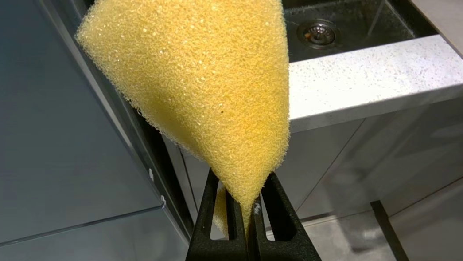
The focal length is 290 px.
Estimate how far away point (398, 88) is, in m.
0.41
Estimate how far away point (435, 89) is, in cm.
41.4
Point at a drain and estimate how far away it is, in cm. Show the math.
Pixel: (316, 32)
Edges: (299, 39), (336, 30)
Span in the image = sqrt((336 - 299)**2 + (39 - 30)**2) = 38 px
Physical span ~ 10.4 cm
Distance = focal length * physical span / span in the image = 290 * 10.4 / 38 = 79.4 cm
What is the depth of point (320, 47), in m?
0.77
